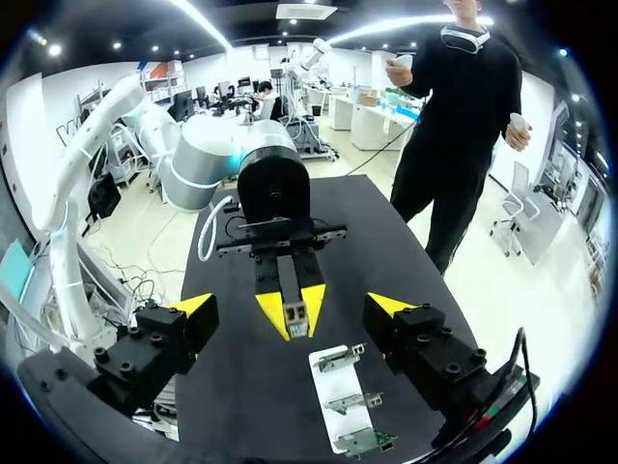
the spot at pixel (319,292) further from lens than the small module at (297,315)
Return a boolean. True
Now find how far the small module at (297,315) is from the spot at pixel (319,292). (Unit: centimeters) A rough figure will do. About 5 cm, straight-line.
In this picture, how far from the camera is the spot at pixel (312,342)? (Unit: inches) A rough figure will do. That's 14 in.
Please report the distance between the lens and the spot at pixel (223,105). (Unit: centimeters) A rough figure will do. Around 193 cm.
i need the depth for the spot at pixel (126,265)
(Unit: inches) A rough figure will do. Depth: 55 in.
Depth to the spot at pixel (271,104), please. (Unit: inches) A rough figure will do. 89 in.
